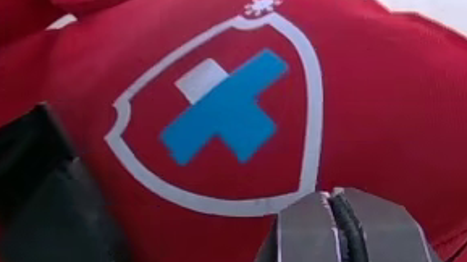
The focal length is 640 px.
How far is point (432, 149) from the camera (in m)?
0.12
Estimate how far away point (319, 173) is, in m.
0.13
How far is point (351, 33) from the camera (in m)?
0.14
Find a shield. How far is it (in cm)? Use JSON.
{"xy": [254, 186], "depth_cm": 13.2}
